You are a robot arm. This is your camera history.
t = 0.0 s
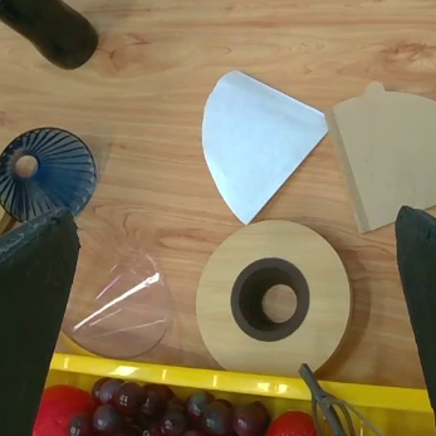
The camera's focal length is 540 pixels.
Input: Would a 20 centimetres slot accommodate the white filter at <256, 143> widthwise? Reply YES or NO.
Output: YES
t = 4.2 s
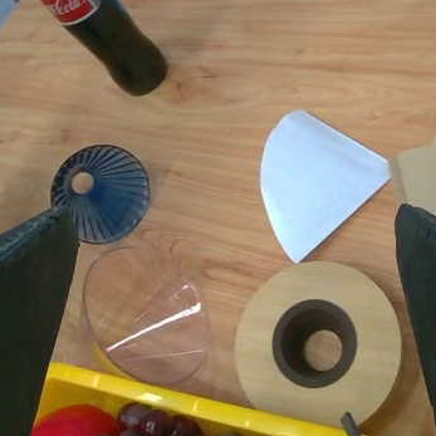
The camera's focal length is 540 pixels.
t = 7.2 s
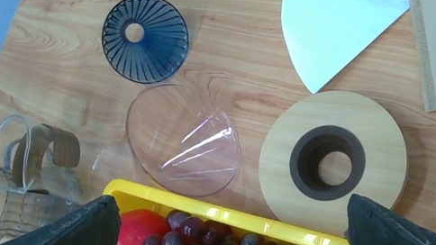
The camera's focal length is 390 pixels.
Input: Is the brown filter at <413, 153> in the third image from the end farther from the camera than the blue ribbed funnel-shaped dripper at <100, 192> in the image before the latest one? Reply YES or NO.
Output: NO
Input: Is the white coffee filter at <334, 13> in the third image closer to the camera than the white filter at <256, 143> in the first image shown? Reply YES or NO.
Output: YES
